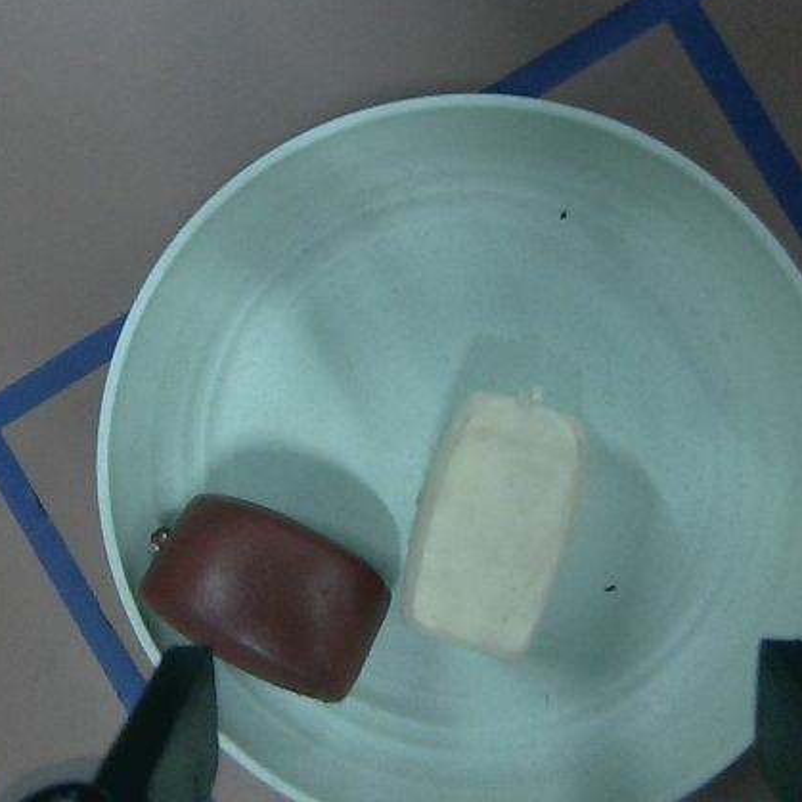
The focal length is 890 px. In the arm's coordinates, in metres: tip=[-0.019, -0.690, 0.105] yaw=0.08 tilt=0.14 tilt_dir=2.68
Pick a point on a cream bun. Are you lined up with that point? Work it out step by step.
Cream bun: at (494, 525)
Going straight down, the gripper lands at: (488, 577)
Gap right in the picture ≈ 0.001 m
Gap up in the picture ≈ 0.012 m
Picture right, in the arm's axes = (cos(yaw), sin(yaw)) = (cos(0.08), sin(0.08)) = (0.997, 0.080)
Picture up, in the arm's axes = (-sin(yaw), cos(yaw)) = (-0.080, 0.997)
Move = gap right × picture right + gap up × picture up = 0.001 × (0.997, 0.080) + 0.012 × (-0.080, 0.997) = (0.000, 0.012) m
Goal = tip + move = (-0.019, -0.690) + (0.000, 0.012) = (-0.019, -0.678) m
Length of the move = √(0.000² + 0.012²) = 0.012 m
Lined up (within 0.02 m)? 0.012 < 0.02, so yes
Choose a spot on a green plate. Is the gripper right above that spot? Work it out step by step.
Green plate: at (711, 305)
Going straight down, the gripper lands at: (488, 577)
Gap right in the picture ≈ 0.059 m
Gap up in the picture ≈ 0.064 m
Picture right, in the arm's axes = (cos(yaw), sin(yaw)) = (cos(0.08), sin(0.08)) = (0.997, 0.080)
Picture up, in the arm's axes = (-sin(yaw), cos(yaw)) = (-0.080, 0.997)
Move = gap right × picture right + gap up × picture up = 0.059 × (0.997, 0.080) + 0.064 × (-0.080, 0.997) = (0.054, 0.069) m
Goal = tip + move = (-0.019, -0.690) + (0.054, 0.069) = (0.035, -0.621) m
Length of the move = √(0.054² + 0.069²) = 0.088 m
Lined up (within 0.02 m)? 0.088 ≥ 0.02, so no
